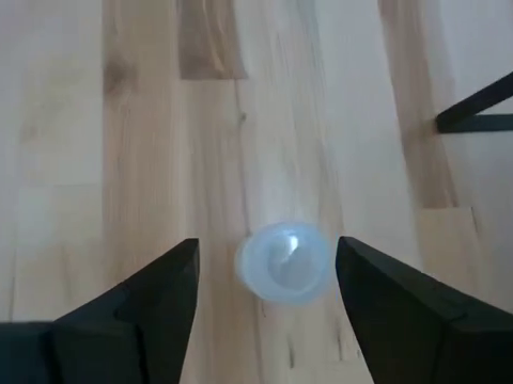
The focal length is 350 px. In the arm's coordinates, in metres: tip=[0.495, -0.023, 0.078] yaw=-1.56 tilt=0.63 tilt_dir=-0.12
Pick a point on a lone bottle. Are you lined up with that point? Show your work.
Lone bottle: at (283, 261)
Spot straight below the gripper: (258, 260)
Offset right in the picture ≈ 0.009 m
Offset up in the picture ≈ 0.000 m
Picture right, in the arm's axes = (cos(yaw), sin(yaw)) = (cos(-1.56), sin(-1.56)) = (0.011, -1.000)
Picture up, in the arm's axes = (-sin(yaw), cos(yaw)) = (1.000, 0.011)
Move = offset right × picture right + offset up × picture up = 0.009 × (0.011, -1.000) + 0.000 × (1.000, 0.011) = (0.000, -0.009) m
Target = tip + move = (0.495, -0.023) + (0.000, -0.009) = (0.495, -0.032) m
Distance to move = √(0.000² + (-0.009)²) = 0.009 m
Lined up (within 0.02 m)? 0.009 < 0.02, so yes
